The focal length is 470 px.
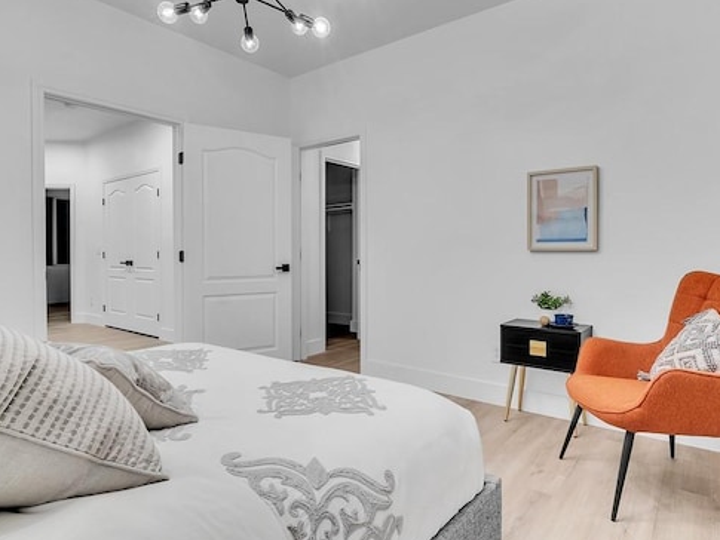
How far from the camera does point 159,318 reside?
5.48 meters

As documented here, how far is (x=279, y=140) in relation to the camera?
4.26m

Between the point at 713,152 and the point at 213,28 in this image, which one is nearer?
the point at 713,152

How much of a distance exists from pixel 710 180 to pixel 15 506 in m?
3.15

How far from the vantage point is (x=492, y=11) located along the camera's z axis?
329 cm

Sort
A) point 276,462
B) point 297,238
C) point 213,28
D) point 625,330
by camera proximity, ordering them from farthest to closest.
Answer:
point 297,238 > point 213,28 > point 625,330 > point 276,462

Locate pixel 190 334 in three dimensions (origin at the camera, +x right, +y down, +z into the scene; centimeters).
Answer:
(-134, 51, 374)

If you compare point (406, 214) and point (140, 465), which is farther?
point (406, 214)

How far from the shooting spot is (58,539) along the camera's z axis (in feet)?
2.12

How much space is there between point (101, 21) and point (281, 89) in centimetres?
166

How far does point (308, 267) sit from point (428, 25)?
2.45 metres

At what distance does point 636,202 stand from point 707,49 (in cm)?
87

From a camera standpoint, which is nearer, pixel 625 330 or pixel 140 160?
pixel 625 330

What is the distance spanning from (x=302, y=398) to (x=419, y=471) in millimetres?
429

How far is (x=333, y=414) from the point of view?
4.24ft

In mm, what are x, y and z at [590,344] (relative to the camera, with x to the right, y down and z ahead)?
(1173, 381, 2448)

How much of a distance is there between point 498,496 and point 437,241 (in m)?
2.28

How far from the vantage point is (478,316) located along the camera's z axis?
341 centimetres

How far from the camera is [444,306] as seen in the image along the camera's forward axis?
3579 mm

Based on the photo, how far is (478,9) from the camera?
331 centimetres

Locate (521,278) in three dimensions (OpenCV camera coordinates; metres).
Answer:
(1.09, 0.05, 3.21)

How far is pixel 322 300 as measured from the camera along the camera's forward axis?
499 centimetres

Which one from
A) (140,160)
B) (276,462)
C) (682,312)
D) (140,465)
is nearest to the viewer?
(140,465)
